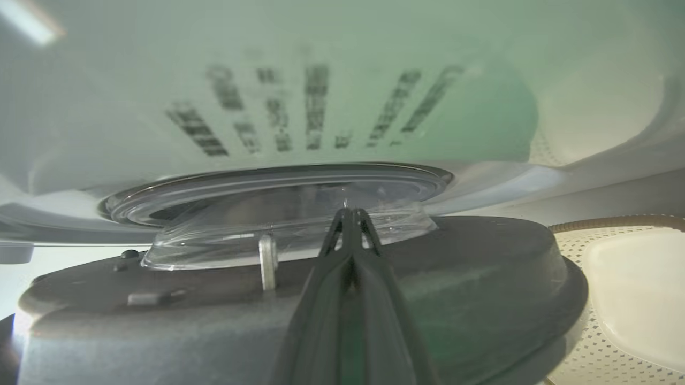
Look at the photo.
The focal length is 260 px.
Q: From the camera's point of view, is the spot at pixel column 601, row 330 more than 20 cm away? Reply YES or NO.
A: YES
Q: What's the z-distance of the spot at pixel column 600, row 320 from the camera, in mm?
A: It's about 369 mm away.
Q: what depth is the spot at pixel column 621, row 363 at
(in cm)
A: The camera is 33.6 cm from the spot at pixel column 621, row 363.
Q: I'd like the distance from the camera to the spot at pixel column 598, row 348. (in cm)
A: 36.0 cm from the camera.
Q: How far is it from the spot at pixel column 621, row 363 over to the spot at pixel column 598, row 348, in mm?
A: My estimate is 30 mm.
